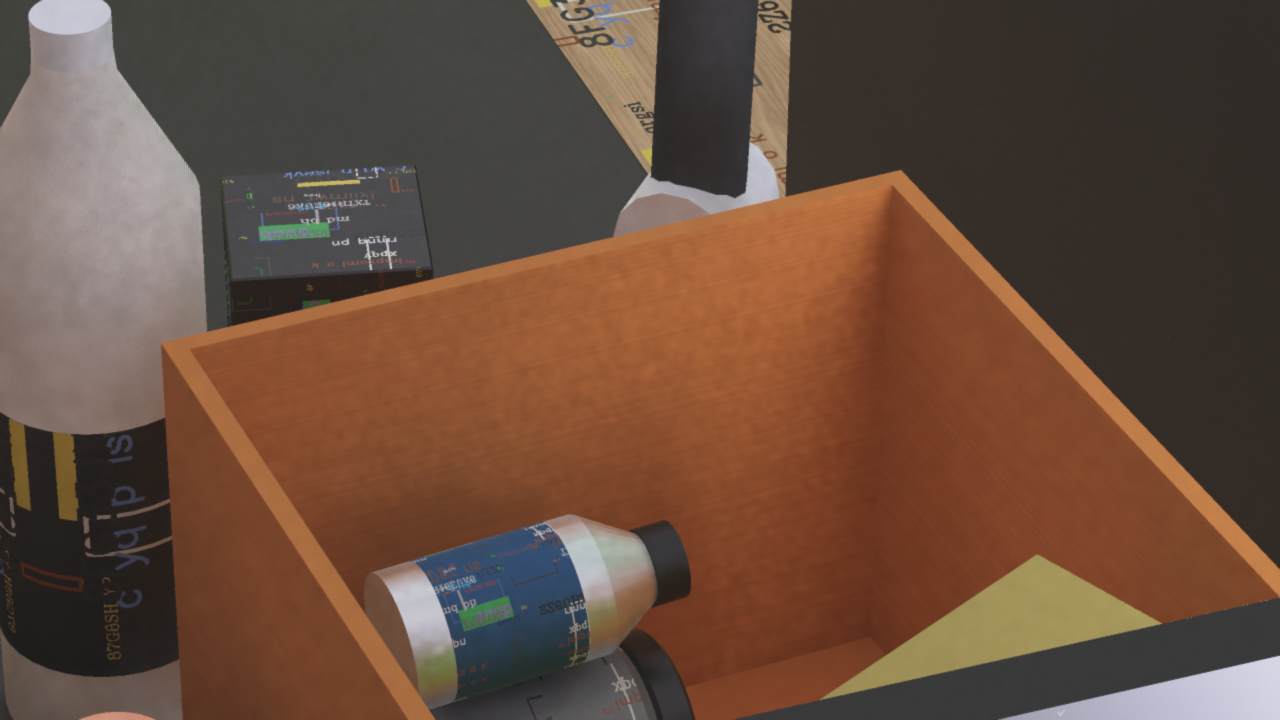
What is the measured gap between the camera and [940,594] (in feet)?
5.91

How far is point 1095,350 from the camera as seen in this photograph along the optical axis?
2.56 meters

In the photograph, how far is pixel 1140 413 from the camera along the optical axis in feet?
8.27

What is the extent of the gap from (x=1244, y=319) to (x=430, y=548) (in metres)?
0.74

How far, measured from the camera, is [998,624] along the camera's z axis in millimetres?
1566

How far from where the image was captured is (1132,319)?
250.7 cm

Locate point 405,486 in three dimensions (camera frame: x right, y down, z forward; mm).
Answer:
(-88, 48, 1732)

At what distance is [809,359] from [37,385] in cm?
29.9

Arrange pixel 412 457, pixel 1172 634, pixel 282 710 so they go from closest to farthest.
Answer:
1. pixel 1172 634
2. pixel 282 710
3. pixel 412 457

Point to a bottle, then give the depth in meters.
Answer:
(522, 603), 1.654 meters

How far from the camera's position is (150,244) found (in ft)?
5.55

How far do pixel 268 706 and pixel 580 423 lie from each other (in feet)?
0.62

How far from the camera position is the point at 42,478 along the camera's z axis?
1740 millimetres

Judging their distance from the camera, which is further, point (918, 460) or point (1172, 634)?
point (918, 460)

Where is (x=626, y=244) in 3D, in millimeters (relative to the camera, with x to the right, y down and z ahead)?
(-5, -43, 1718)

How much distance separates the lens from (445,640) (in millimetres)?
1644

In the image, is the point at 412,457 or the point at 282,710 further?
the point at 412,457

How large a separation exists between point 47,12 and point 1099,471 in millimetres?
417
